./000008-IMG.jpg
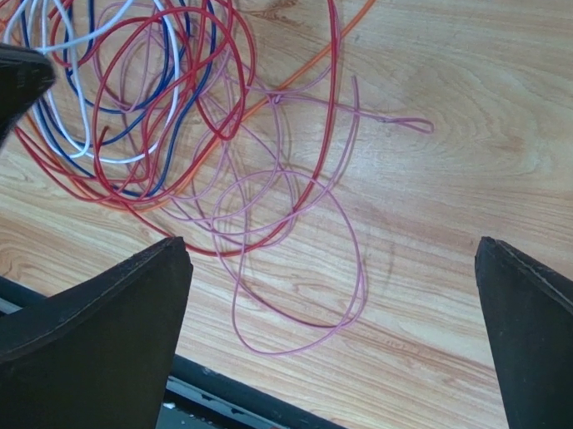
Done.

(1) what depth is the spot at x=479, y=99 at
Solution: The camera is 19.9 centimeters from the spot at x=479, y=99.
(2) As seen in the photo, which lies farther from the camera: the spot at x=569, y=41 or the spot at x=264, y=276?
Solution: It's the spot at x=264, y=276.
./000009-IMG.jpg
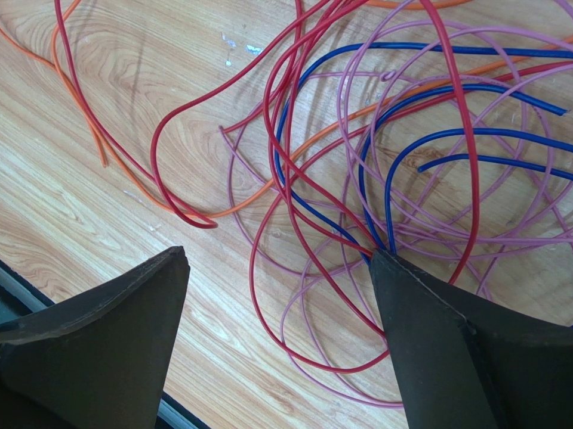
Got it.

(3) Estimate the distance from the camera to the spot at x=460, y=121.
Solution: It's 12.6 centimeters away.
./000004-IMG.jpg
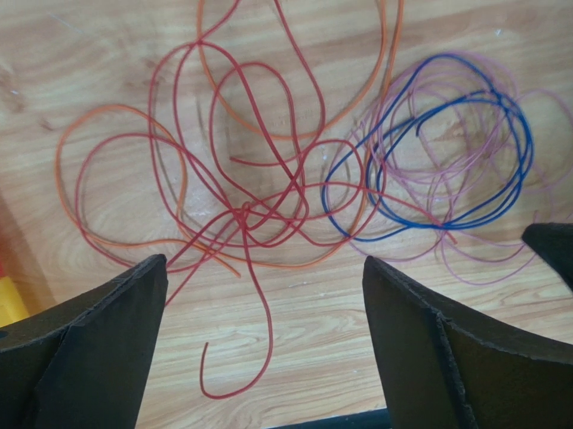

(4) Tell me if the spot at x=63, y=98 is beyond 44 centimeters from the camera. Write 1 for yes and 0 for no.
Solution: 0
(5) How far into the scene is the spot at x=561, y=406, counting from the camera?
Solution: Estimated at 5.3 centimeters.
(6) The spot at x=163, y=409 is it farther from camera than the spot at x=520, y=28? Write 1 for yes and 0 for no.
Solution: 1
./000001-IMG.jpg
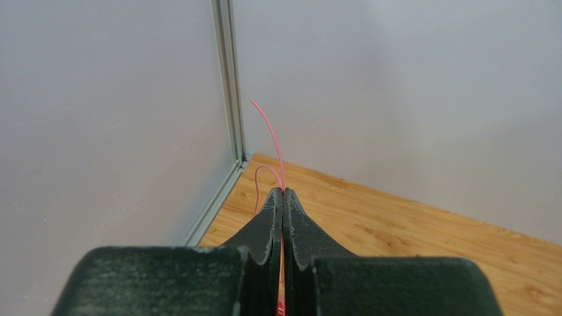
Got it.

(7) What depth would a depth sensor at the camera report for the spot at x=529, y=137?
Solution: Maybe 54.2 centimeters.
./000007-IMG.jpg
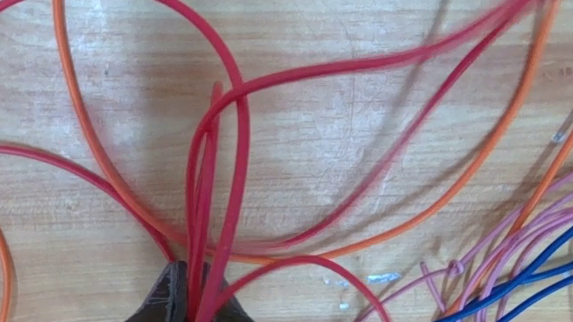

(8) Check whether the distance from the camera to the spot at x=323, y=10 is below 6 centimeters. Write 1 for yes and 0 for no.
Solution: 0
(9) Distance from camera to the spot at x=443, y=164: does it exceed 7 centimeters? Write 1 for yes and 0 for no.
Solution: 1
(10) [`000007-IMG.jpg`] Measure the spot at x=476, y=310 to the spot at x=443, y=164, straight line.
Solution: About 4.5 centimeters apart.
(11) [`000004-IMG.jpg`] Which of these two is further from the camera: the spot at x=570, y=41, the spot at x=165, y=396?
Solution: The spot at x=165, y=396 is more distant.
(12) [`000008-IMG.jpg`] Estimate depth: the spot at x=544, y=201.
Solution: The spot at x=544, y=201 sits about 20.1 centimeters away.
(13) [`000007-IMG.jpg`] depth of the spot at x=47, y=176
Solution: That's 13.5 centimeters.
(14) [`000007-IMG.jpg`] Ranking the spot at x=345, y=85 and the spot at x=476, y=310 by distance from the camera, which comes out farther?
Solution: I think the spot at x=476, y=310.
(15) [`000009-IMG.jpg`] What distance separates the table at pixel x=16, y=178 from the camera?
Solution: That's 24.2 centimeters.
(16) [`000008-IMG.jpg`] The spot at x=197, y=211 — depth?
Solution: 28.2 centimeters, roughly.
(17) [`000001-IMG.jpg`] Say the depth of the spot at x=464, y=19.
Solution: The camera is 44.9 centimeters from the spot at x=464, y=19.
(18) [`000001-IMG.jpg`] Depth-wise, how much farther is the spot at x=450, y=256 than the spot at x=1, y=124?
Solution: Roughly 38.9 centimeters.
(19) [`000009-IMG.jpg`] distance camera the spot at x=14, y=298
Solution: I'd estimate 29.4 centimeters.
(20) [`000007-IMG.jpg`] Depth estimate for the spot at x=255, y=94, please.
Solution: That's 13.5 centimeters.
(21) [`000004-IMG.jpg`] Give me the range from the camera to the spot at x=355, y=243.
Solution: 27.0 centimeters, roughly.
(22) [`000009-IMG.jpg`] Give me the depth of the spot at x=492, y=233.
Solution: 13.3 centimeters.
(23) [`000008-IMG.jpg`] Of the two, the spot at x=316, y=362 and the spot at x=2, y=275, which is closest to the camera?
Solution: The spot at x=316, y=362, by the look of it.
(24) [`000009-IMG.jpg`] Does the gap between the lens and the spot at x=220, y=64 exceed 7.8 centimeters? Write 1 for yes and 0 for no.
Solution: 1
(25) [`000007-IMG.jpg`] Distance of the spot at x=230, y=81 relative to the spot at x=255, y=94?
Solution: Straight line: 0.7 centimeters.
